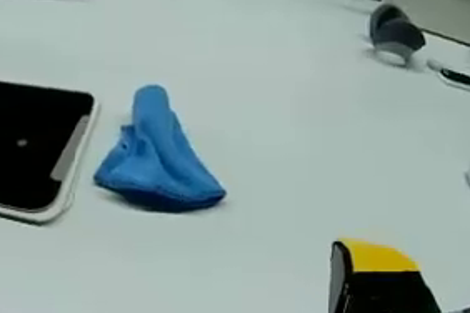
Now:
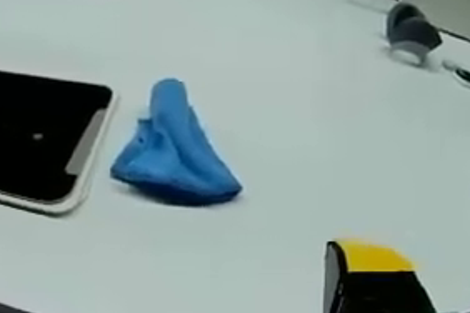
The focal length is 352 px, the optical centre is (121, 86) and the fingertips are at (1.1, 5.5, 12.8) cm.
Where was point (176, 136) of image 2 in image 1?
[158, 143]
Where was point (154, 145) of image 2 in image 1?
[137, 152]
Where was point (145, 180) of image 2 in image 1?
[129, 187]
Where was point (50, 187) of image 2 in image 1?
[34, 195]
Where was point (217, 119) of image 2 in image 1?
[199, 122]
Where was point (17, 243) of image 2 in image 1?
[3, 252]
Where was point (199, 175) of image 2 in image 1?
[181, 181]
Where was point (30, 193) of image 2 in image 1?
[14, 202]
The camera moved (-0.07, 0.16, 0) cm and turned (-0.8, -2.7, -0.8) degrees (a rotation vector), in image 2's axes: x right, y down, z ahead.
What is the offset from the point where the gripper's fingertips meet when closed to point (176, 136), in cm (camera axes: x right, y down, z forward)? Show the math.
In image 1: (158, 143)
Lens distortion: small
Corrected for the turn = (158, 143) rotated by (0.8, 2.7, 0.8) degrees = (174, 139)
Disparity in y = 139 - 136 = 3 px, too small to triangulate
Estimated depth ≈ 25.6 cm
Right of the camera = (x - centre x) · depth / focal length = (176 - 121) · 25.6 / 352 = 4.0 cm
Down from the camera = (y - centre y) · depth / focal length = (136 - 86) · 25.6 / 352 = 3.6 cm
Offset = (right, down, depth) - fingertips = (4.0, 3.6, 25.6) - (1.1, 5.5, 12.8) = (2.9, -1.9, 12.8) cm
Would closing now pinch that exact spot? no
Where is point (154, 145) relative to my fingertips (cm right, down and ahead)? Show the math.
In image 1: (137, 152)
Lens distortion: small
Corrected for the turn = (137, 152) rotated by (0.8, 2.7, 0.8) degrees = (153, 147)
Disparity in y = 147 - 145 = 2 px, too small to triangulate
Estimated depth ≈ 26.2 cm
Right of the camera = (x - centre x) · depth / focal length = (154 - 121) · 26.2 / 352 = 2.5 cm
Down from the camera = (y - centre y) · depth / focal length = (145 - 86) · 26.2 / 352 = 4.4 cm
Offset = (right, down, depth) - fingertips = (2.5, 4.4, 26.2) - (1.1, 5.5, 12.8) = (1.4, -1.1, 13.4) cm
Would closing now pinch that exact spot? no
